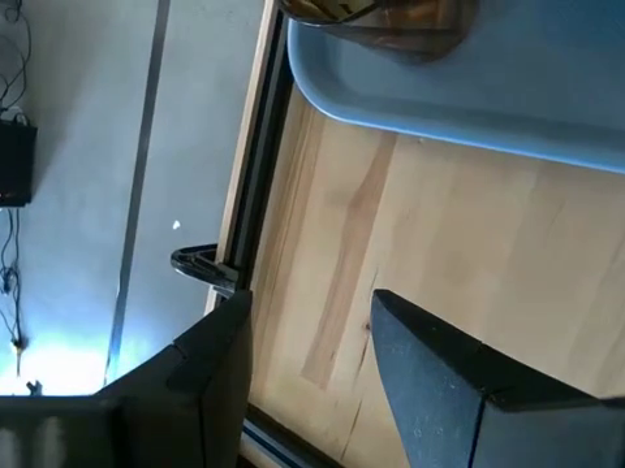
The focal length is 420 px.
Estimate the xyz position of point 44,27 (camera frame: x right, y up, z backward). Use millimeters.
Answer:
(-1394, 1077, -2080)

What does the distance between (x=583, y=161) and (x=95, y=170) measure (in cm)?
205.6

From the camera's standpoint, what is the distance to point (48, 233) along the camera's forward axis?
7.124 ft

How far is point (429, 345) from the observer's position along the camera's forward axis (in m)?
0.077

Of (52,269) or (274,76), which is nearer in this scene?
(274,76)

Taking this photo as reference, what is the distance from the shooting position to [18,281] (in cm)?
238.6

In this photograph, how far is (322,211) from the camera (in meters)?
0.324

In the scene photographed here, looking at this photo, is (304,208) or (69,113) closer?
(304,208)

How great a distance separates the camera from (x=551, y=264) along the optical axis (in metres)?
0.249

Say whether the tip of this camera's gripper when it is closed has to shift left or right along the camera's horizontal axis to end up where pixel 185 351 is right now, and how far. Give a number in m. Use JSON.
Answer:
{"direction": "left", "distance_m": 0.023}

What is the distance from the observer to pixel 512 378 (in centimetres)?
6.6

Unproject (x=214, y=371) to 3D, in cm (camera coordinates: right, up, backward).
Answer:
(-1.5, -2.1, -6.5)

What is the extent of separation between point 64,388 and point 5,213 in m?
1.135

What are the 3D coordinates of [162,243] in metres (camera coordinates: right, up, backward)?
(-0.618, -0.040, -1.686)

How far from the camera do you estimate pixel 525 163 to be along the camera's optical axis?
0.252 meters

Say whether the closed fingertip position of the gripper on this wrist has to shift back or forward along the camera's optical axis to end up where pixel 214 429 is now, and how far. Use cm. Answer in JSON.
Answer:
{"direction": "back", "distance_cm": 4.5}

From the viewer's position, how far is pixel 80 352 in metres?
2.073

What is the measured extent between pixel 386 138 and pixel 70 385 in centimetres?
244.2

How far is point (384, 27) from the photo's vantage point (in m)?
0.214

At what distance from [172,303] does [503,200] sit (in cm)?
160.0

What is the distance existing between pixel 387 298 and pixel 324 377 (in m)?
0.250

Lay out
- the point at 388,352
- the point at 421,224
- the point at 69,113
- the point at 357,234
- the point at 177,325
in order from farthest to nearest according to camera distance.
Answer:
1. the point at 69,113
2. the point at 177,325
3. the point at 357,234
4. the point at 421,224
5. the point at 388,352

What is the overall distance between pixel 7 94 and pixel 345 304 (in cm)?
283.3

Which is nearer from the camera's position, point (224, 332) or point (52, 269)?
point (224, 332)

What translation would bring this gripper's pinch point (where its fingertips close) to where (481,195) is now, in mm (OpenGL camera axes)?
(101, 43, -156)

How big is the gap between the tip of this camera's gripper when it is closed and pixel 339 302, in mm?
215

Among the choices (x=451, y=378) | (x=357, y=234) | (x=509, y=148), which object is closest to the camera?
(x=451, y=378)
